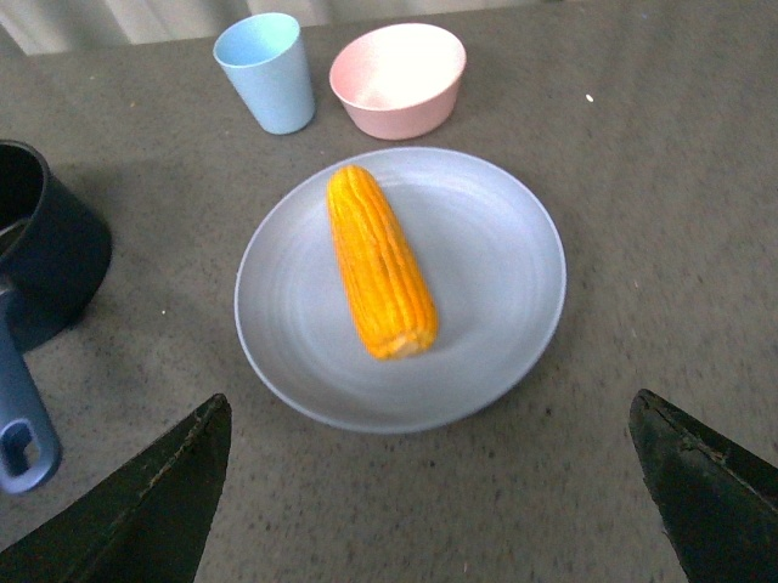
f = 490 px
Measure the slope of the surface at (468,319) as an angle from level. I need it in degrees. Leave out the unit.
0
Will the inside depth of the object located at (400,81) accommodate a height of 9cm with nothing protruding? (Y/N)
N
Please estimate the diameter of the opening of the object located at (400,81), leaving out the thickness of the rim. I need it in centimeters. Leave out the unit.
11
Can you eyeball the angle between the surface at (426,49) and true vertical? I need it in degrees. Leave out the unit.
28
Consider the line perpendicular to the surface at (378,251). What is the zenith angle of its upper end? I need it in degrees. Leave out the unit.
6
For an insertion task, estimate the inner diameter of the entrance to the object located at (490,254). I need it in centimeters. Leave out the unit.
21
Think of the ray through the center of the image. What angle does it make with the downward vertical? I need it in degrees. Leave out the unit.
33
